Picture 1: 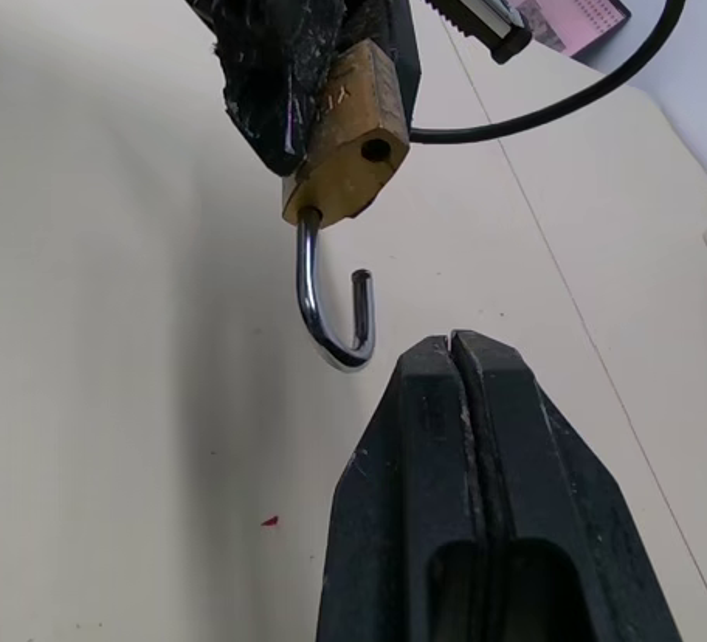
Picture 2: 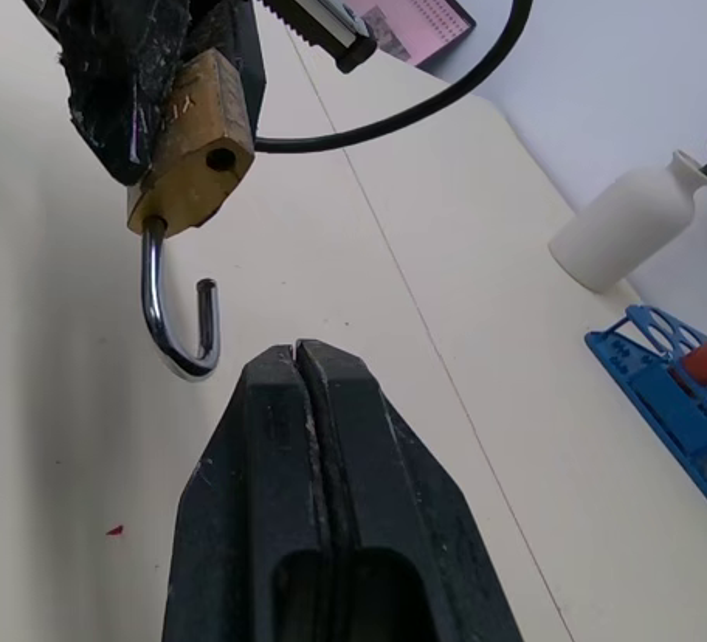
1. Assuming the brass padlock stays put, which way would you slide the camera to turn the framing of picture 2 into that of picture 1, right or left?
left
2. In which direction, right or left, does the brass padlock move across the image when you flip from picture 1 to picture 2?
left
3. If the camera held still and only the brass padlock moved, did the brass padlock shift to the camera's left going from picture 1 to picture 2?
yes
